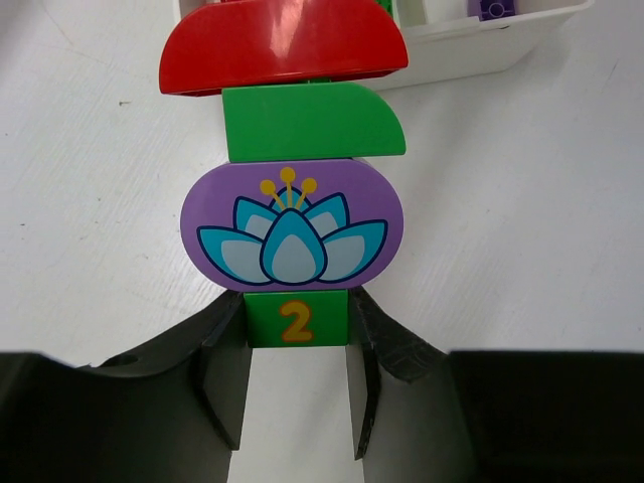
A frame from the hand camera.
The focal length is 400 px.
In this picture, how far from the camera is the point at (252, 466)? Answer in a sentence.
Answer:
I'd estimate 33 centimetres.
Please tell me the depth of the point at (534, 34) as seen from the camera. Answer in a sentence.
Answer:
The point at (534, 34) sits about 29 centimetres away.
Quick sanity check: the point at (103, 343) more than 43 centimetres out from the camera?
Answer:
no
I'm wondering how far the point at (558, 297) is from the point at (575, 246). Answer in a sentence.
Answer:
My estimate is 5 centimetres.
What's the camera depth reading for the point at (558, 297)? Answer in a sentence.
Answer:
I'd say 34 centimetres.
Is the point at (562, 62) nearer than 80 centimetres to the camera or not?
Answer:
yes
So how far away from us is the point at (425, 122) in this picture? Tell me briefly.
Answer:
About 35 centimetres from the camera.
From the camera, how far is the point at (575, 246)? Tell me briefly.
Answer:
Somewhere near 34 centimetres.
